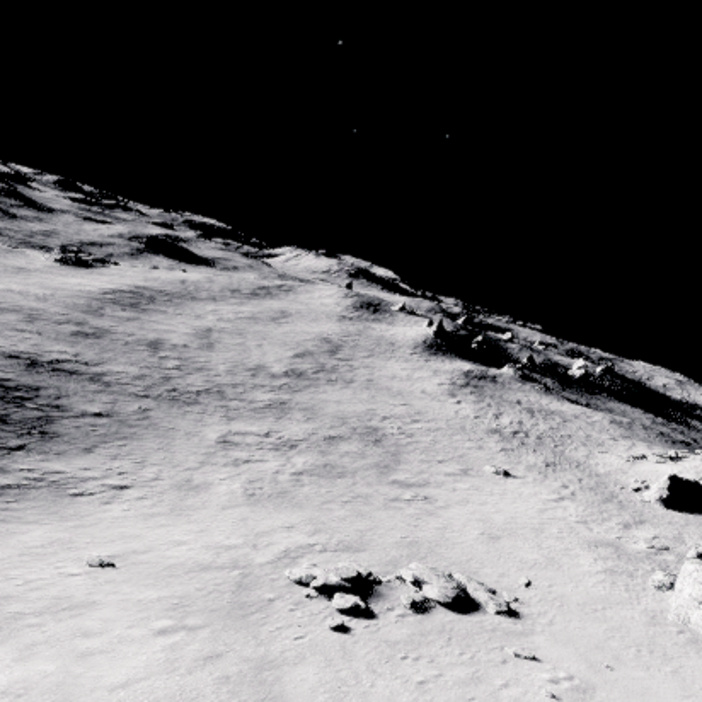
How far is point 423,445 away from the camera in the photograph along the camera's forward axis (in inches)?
1833

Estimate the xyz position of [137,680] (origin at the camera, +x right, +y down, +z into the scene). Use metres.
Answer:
(-4.57, 7.02, 11.23)

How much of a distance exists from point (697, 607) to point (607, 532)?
41.7 ft

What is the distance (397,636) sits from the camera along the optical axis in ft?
49.3

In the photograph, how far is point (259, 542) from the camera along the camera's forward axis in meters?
20.9

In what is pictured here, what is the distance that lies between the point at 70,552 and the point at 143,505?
19.2ft

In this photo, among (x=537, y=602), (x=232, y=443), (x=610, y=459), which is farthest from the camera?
(x=610, y=459)

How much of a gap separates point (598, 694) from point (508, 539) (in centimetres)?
1285

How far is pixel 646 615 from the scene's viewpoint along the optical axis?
1888 cm

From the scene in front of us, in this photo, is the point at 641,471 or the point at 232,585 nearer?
the point at 232,585

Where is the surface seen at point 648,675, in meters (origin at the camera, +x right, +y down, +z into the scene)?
(7.18, 8.01, 14.72)

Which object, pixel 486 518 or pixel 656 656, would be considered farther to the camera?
pixel 486 518

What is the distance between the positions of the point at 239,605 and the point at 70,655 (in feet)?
15.9

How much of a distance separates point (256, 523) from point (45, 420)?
14.9 m

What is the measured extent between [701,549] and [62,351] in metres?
43.2

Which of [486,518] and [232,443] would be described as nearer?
[486,518]

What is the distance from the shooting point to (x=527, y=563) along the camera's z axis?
75.7ft

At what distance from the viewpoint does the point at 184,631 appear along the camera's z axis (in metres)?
13.5

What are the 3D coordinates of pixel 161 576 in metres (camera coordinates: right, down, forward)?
(-5.98, 7.08, 16.52)

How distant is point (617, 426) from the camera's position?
225 feet

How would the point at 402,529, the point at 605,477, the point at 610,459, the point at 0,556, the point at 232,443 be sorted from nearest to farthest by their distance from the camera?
1. the point at 0,556
2. the point at 402,529
3. the point at 232,443
4. the point at 605,477
5. the point at 610,459

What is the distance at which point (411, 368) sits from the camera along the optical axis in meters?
77.0

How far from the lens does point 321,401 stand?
53428 millimetres
